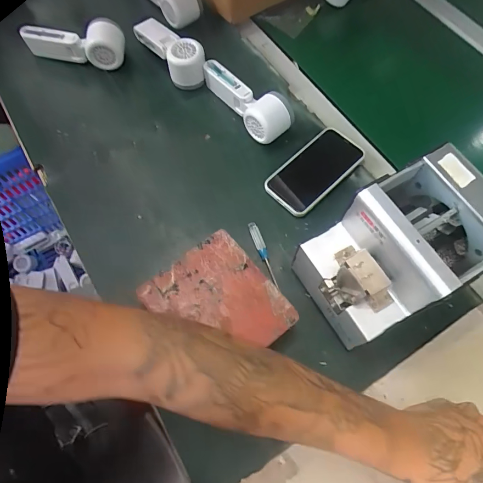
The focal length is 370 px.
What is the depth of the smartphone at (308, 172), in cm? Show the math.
Edges: (279, 203), (349, 139)
True size across the line of sight: about 13.5 cm
Size in the image = sqrt((349 - 279)^2 + (203 - 139)^2) = 95 px
Depth = focal length * true size / size in the image = 370 * 13.5 / 95 = 52.6 cm
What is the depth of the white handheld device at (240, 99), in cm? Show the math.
Edges: (212, 59), (280, 136)
True size across the line of sight: about 15.5 cm
Size in the image = sqrt((280 - 212)^2 + (136 - 59)^2) = 103 px
Depth = focal length * true size / size in the image = 370 * 15.5 / 103 = 55.7 cm
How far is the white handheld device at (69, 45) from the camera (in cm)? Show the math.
Edges: (22, 39), (125, 39)
True size across the line of sight: about 17.1 cm
Size in the image = 125 - 22 = 103 px
Depth = focal length * true size / size in the image = 370 * 17.1 / 103 = 61.4 cm
